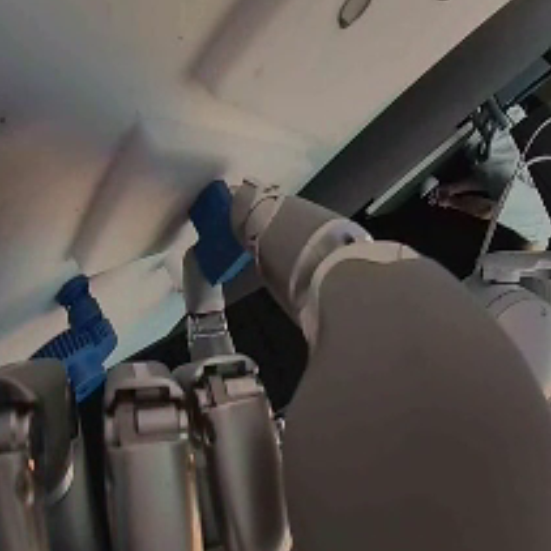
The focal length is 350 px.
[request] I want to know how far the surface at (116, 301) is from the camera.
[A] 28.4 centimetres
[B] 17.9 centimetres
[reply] B
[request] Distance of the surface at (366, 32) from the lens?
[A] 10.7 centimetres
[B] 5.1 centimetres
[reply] A
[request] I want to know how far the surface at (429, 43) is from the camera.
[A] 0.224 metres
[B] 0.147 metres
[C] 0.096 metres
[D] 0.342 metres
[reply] B
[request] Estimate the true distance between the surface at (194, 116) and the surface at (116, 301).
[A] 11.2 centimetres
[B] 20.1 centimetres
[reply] A
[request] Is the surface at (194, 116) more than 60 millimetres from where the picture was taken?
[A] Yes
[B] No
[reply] A
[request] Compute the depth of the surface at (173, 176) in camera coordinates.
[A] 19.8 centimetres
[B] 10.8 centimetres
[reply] B
